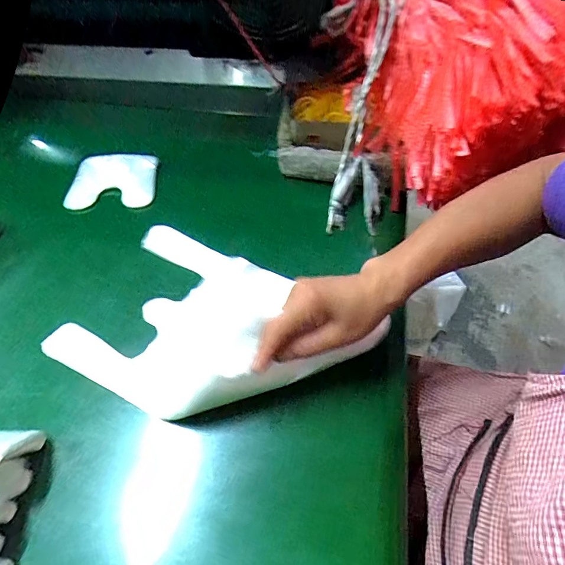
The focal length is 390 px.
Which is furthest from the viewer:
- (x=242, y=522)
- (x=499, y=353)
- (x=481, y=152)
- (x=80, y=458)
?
(x=499, y=353)

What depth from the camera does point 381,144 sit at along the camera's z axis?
1.623 feet

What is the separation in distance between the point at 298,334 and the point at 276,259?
1.435 ft

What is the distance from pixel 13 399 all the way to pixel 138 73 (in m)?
0.55

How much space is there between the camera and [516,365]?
1.11m

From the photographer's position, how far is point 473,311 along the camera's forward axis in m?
1.19

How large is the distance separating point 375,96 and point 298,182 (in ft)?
0.52

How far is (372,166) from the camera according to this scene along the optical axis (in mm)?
519

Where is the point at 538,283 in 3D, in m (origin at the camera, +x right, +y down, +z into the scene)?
(0.767, 0.004, 1.165)

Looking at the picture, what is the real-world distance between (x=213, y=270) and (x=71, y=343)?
0.568ft

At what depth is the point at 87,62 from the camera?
0.67m

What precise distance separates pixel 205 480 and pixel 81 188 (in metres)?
0.45

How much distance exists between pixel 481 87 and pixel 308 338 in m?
0.30

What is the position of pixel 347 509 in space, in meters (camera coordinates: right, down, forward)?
(0.057, 0.198, 0.339)

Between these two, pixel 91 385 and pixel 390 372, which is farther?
pixel 390 372

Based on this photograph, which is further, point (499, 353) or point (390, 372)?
point (499, 353)

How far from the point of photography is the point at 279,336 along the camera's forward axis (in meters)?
0.32

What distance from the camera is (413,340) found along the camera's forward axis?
0.80 meters

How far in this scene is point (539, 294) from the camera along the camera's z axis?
1184mm

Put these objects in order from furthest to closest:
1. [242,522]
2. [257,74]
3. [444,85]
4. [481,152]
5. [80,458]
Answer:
[257,74]
[444,85]
[481,152]
[80,458]
[242,522]

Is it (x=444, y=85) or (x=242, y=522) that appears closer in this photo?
(x=242, y=522)

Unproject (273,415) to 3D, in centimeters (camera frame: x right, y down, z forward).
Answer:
(-0.8, 13.2, 38.5)

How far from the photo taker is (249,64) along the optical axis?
0.62 meters
